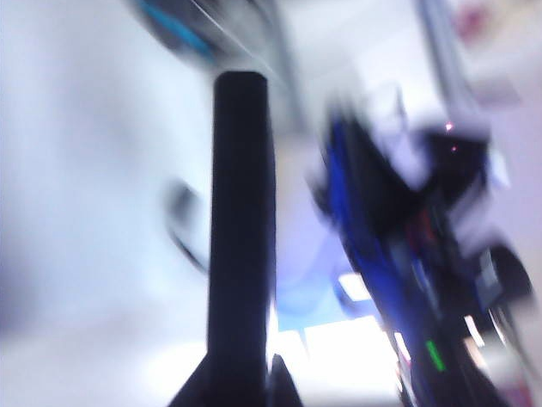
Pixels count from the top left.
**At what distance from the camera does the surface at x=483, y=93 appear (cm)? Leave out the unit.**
59.7

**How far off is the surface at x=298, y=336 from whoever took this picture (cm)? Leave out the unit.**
70.6

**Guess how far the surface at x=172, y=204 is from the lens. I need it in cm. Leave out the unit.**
31.1

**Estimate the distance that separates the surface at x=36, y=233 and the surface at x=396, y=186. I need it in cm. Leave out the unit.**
20.8

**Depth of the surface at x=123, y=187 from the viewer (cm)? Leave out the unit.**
24.5

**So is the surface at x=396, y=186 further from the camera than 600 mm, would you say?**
No.

